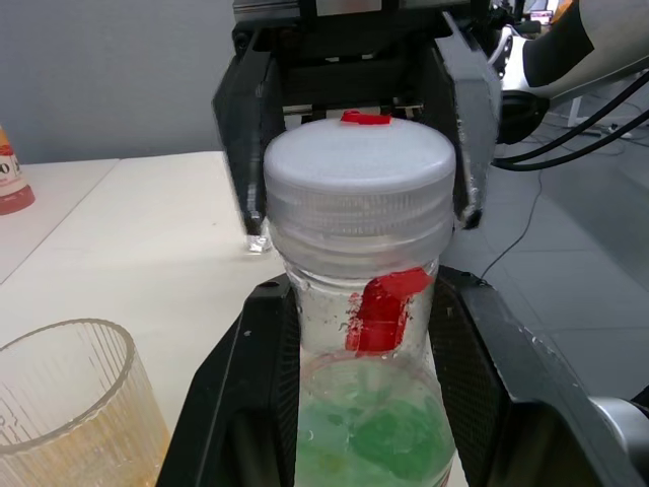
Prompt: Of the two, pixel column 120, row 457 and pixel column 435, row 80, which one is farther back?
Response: pixel column 120, row 457

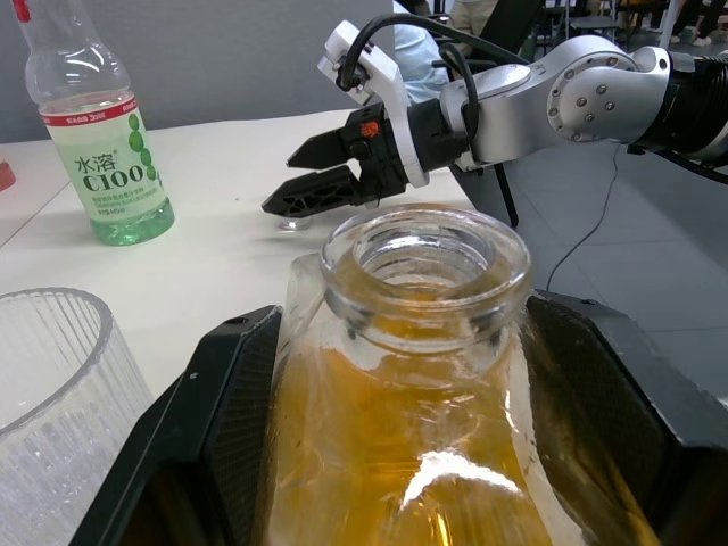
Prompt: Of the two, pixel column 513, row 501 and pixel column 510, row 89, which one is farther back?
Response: pixel column 510, row 89

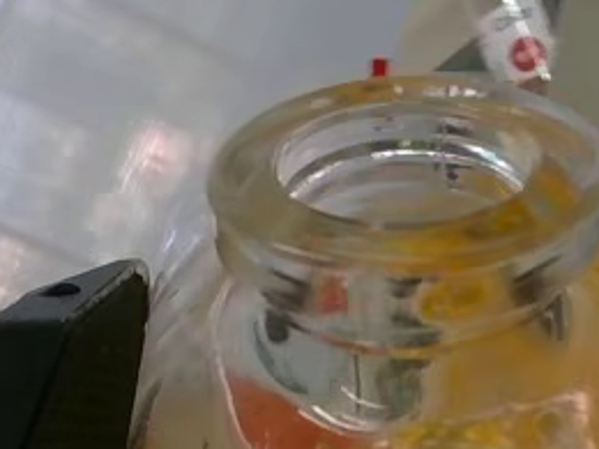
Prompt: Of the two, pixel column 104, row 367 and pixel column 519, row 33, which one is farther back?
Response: pixel column 519, row 33

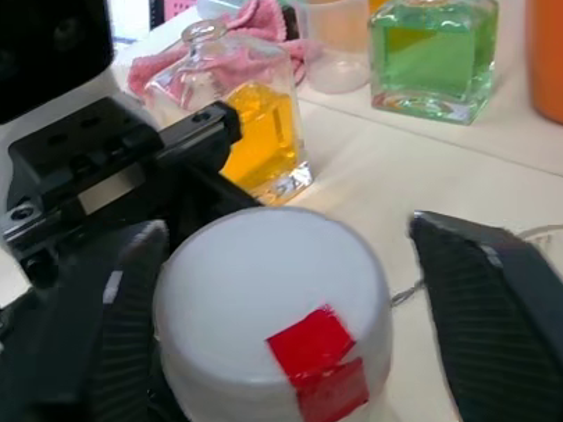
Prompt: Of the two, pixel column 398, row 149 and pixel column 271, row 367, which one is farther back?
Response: pixel column 398, row 149

